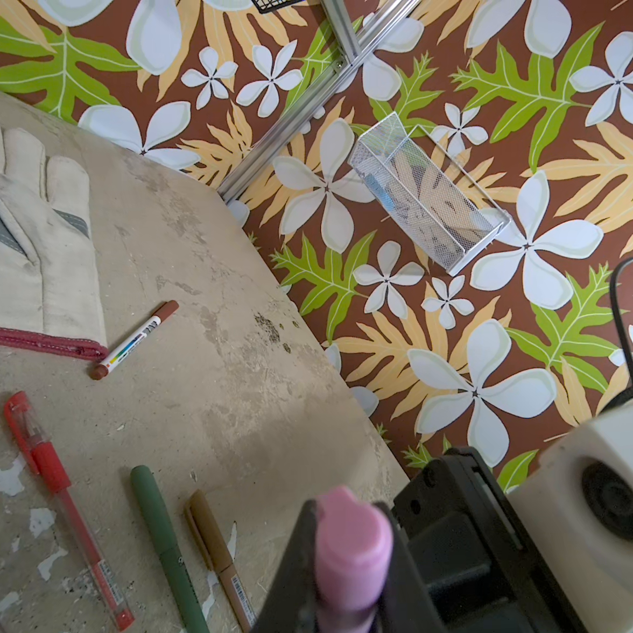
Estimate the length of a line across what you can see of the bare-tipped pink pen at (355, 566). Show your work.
Real size ≈ 1.1 cm
Opposite edges: (314, 565), (387, 567)
Size in pixels = √((387 - 314)² + (567 - 565)²) = 73 px
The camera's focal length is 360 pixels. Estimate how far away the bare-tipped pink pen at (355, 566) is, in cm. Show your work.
Depth = focal length · real size / size in pixels = 360 · 1.1 / 73 = 5.4 cm
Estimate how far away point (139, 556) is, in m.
0.236
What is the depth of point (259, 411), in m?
0.430
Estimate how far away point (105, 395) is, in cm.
28.4
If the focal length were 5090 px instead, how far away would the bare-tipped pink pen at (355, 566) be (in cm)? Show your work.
Depth = focal length · real size / size in pixels = 5090 · 1.1 / 73 = 76.7 cm
